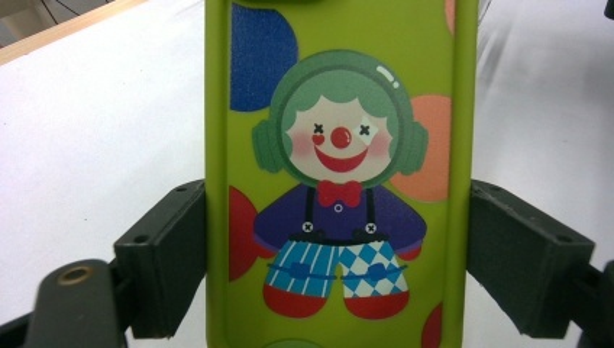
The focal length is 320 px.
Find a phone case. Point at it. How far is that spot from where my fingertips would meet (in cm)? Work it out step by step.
Where the fingertips would meet: at (333, 194), depth ≈ 11.4 cm
Phone case: at (339, 76), depth ≈ 8.0 cm
Ahead = object depth - fingertip depth = 8.0 - 11.4 = -3.4 cm
Right of the fingertips ≈ -0.1 cm
Down from the fingertips ≈ -3.2 cm
Total distance = √(ahead² + right² + down²) = √((-3.4)² + (-0.1)² + (-3.2)²) = 4.7 cm
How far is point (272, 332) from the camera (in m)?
0.087
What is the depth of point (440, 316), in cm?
8.3
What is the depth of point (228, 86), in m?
0.082
